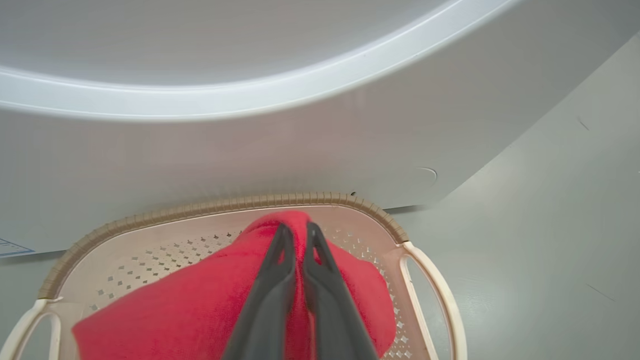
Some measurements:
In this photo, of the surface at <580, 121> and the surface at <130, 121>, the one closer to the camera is the surface at <130, 121>.
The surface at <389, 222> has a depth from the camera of 206 millimetres.
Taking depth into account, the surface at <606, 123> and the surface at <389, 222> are 698 millimetres apart.
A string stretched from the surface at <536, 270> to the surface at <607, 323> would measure 111 millimetres.
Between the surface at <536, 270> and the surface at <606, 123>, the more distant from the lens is the surface at <606, 123>.
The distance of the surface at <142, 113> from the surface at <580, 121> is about 774 millimetres.
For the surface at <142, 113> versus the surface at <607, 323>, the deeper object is the surface at <607, 323>.
